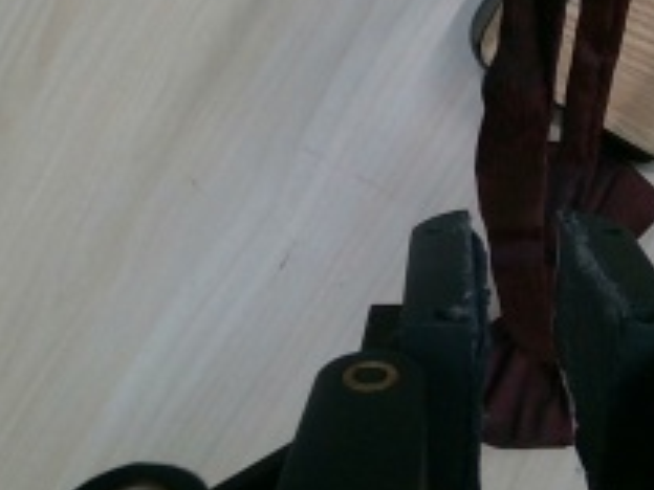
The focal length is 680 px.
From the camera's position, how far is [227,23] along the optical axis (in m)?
0.301

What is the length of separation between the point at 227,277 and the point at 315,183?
0.177ft

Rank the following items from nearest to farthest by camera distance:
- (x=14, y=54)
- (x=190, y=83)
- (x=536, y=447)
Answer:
(x=536, y=447), (x=190, y=83), (x=14, y=54)

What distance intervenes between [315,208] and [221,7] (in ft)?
0.316

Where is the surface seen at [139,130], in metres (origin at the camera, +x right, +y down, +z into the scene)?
(-0.078, -0.049, 0.310)

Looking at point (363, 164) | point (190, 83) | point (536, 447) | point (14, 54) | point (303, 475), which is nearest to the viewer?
point (303, 475)

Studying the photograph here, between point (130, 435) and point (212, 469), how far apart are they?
0.039 metres

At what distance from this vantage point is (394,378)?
0.074 metres

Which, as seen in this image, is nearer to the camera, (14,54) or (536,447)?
(536,447)

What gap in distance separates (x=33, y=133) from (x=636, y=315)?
30.3 centimetres

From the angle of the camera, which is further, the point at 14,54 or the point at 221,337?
the point at 14,54

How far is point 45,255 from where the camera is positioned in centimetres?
32.1

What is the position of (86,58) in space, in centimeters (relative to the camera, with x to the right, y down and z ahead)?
(-10.2, -8.2, 31.8)

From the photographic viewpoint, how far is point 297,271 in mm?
289

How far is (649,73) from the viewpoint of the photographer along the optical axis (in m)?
0.245

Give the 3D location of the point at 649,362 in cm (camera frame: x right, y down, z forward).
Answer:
(3.6, 1.4, 7.3)

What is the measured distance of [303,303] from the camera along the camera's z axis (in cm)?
28.8

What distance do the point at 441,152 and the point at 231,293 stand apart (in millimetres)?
105

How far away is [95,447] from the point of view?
31.2cm

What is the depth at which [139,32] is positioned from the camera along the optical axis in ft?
1.022

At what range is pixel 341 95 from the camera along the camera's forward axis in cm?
28.6

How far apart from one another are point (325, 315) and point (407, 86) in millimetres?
100

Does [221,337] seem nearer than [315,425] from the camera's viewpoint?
No
